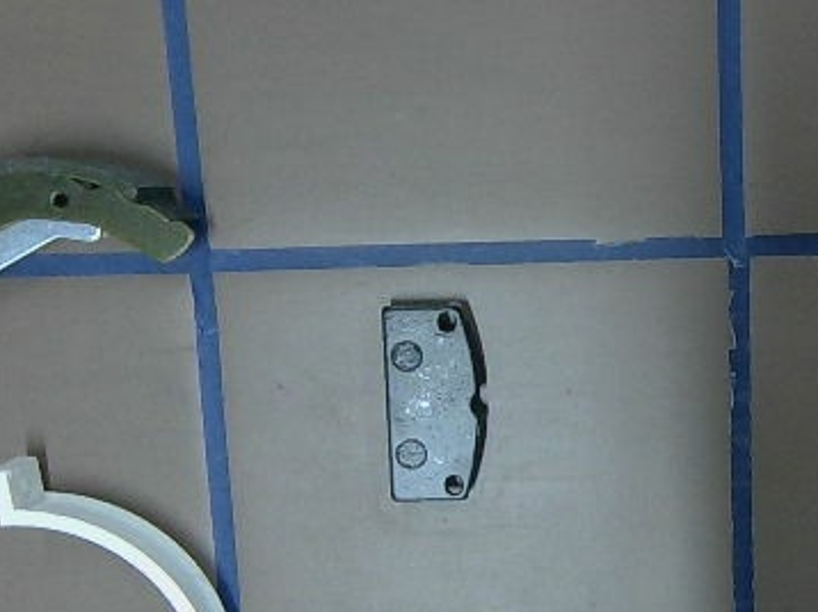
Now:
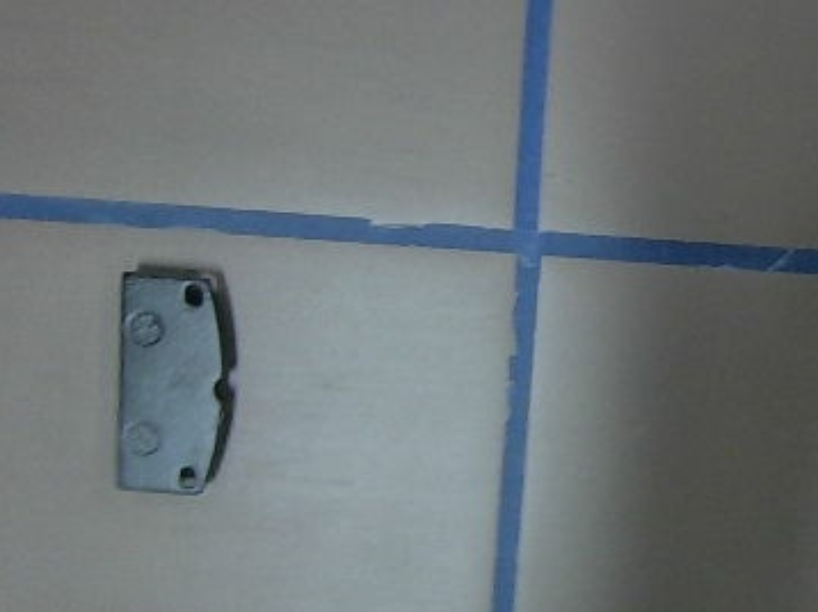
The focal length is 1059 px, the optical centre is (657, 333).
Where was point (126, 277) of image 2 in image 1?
[385, 311]
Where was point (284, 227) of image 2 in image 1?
[522, 254]
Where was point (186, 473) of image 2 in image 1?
[451, 482]
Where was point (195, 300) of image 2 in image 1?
[448, 326]
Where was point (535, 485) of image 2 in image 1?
[761, 464]
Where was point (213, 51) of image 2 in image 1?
[450, 106]
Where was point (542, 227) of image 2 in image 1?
[748, 231]
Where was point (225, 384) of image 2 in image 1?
[478, 399]
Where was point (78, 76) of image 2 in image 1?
[334, 140]
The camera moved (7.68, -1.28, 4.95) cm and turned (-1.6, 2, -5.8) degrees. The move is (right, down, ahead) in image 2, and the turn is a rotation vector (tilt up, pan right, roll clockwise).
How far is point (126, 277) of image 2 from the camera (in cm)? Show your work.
In image 1: (385, 311)
Lens distortion: small
Without the rotation = (385, 311) rotated by (1.6, -2, 5.8) degrees = (350, 252)
Parallax in x = 350 − 126 = 224 px
Pixels from centre = 350 − 657 = -307 px
Depth = (focal length × move right − pixels from centre × move ahead) / parallax = (1059 × 7.68 − (-307) × 4.95) / 224 = (8133.12 − (-1519.65)) / 224 = 9652.77 / 224 = 43.1 cm
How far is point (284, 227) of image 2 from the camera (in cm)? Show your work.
In image 1: (522, 254)
Lens distortion: small
Without the rotation = (522, 254) rotated by (1.6, -2, 5.8) degrees = (494, 209)
Parallax in x = 494 − 284 = 210 px
Pixels from centre = 494 − 657 = -163 px
Depth = (focal length × move right − pixels from centre × move ahead) / parallax = (1059 × 7.68 − (-163) × 4.95) / 210 = (8133.12 − (-806.85)) / 210 = 8939.97 / 210 = 42.6 cm
